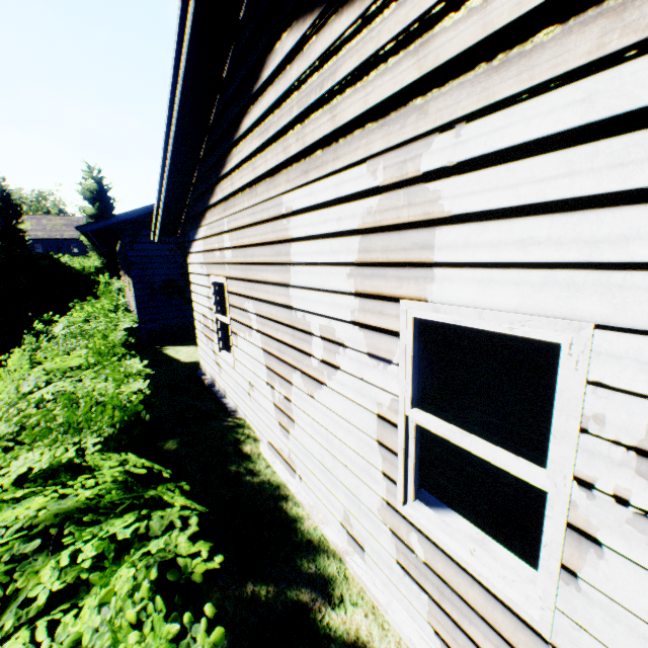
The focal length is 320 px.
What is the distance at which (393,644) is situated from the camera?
2426 mm

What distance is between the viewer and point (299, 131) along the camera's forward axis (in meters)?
2.91

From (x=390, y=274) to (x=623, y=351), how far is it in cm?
127

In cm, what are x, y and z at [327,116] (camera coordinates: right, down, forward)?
(3, -162, 254)

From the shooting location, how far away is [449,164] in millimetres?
1720

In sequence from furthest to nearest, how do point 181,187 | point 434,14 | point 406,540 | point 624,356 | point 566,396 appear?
point 181,187
point 406,540
point 434,14
point 566,396
point 624,356

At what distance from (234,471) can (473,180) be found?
4130 millimetres

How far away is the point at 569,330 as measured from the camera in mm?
1347

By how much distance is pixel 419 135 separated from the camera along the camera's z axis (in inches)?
72.7

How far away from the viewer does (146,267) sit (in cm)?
1171

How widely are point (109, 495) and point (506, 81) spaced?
325 cm

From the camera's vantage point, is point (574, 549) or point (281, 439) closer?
point (574, 549)

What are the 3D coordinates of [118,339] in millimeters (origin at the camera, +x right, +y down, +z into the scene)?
(-2974, 228, 4699)

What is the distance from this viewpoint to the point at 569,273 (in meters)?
1.33

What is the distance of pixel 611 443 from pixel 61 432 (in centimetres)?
341

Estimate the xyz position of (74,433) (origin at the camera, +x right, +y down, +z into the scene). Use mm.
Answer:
(-1890, 832, 2453)

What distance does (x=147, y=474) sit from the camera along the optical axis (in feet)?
10.9

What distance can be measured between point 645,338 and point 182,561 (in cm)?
219

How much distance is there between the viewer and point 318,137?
2.68m

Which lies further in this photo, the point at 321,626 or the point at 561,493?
the point at 321,626

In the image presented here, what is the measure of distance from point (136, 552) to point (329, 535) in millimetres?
2174

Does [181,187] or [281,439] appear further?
[181,187]

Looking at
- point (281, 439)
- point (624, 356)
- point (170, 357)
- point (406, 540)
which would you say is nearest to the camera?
point (624, 356)
